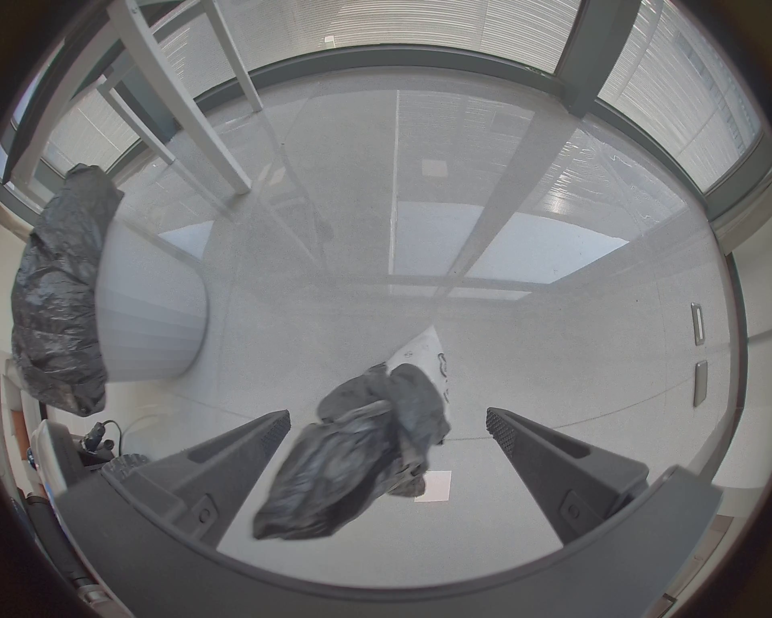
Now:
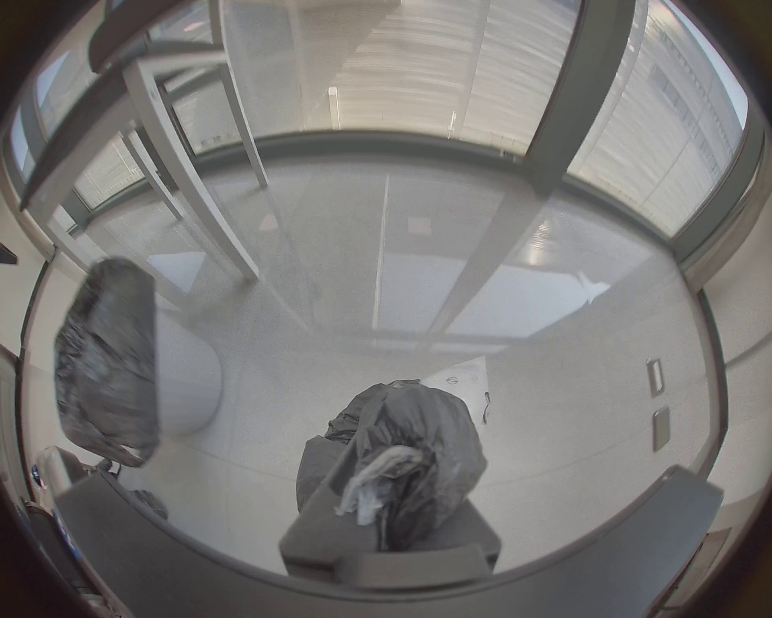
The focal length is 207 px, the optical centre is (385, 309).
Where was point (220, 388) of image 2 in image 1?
[207, 319]
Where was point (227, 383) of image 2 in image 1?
[214, 312]
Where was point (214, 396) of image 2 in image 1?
[198, 327]
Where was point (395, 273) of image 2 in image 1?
[417, 167]
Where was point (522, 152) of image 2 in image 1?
[550, 71]
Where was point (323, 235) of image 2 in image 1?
[326, 138]
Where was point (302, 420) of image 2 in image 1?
[301, 347]
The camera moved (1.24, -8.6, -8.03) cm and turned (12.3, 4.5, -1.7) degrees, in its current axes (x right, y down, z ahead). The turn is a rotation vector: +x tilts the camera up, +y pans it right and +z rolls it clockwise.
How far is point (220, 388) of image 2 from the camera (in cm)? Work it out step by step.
In image 1: (207, 319)
Lens distortion: too large to triangulate
Depth ≈ 30.4 cm
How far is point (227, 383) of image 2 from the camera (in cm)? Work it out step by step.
In image 1: (214, 312)
Lens distortion: too large to triangulate
Depth ≈ 31.3 cm
